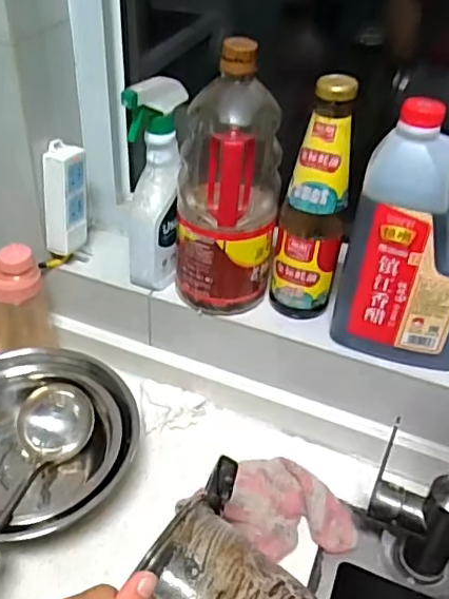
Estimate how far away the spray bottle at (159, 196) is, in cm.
67.7
